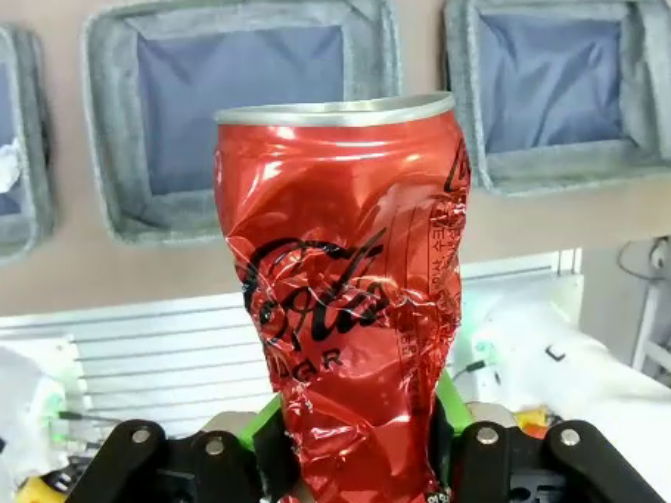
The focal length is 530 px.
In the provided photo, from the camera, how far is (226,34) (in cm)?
49.3

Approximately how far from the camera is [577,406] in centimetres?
62.2

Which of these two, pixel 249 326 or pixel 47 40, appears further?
pixel 249 326

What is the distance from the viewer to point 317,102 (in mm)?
534

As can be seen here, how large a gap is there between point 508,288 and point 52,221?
655 millimetres

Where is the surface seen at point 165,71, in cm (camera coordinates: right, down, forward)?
(-16.8, -17.7, 49.1)

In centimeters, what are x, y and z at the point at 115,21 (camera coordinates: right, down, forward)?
(-20.4, -21.1, 43.6)

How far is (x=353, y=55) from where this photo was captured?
1.708 ft

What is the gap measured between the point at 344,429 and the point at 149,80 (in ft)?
1.543

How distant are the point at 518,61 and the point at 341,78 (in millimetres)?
209

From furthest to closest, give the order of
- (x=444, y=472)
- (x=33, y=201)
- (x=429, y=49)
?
1. (x=429, y=49)
2. (x=33, y=201)
3. (x=444, y=472)

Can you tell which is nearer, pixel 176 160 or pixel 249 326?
pixel 176 160

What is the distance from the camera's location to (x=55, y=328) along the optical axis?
69.7cm

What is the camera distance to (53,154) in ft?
1.634

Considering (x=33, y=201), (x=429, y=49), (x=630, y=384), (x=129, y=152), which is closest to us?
(x=33, y=201)

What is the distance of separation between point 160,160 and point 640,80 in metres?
0.566

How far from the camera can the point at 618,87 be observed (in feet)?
1.949

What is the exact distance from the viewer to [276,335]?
0.340ft

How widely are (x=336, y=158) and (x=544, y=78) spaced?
57.4cm

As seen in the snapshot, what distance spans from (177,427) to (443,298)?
776 mm

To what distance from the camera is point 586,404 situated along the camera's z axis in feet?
1.993

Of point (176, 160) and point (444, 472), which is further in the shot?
point (176, 160)

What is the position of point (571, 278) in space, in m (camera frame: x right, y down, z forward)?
(0.394, 0.046, 0.837)
